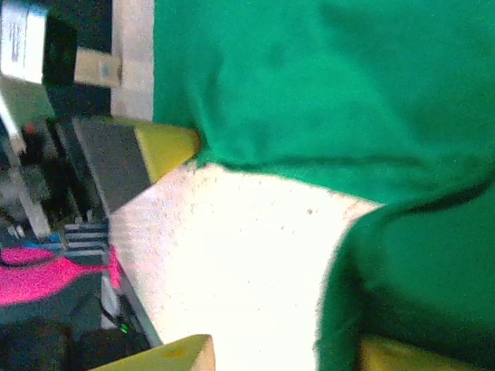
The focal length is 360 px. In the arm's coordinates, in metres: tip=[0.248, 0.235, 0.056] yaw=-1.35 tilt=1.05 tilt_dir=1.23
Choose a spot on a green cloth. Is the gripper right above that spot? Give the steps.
Green cloth: pixel (412, 104)
Spot straight below the gripper: (318, 343)
Offset right in the image ~ 0.017 m
Offset up in the image ~ 0.066 m
Image right, in the arm's axes = (cos(yaw), sin(yaw)) = (cos(-1.35), sin(-1.35)) = (0.219, -0.976)
Image up, in the arm's axes = (-sin(yaw), cos(yaw)) = (0.976, 0.219)
Move = offset right * image right + offset up * image up = 0.017 * (0.219, -0.976) + 0.066 * (0.976, 0.219) = (0.068, -0.002) m
New position = tip + move = (0.248, 0.235) + (0.068, -0.002) = (0.316, 0.233) m
Length of the move = sqrt(0.068**2 + (-0.002)**2) = 0.068 m
Lined up (within 0.02 m)? 0.068 >= 0.02, so no
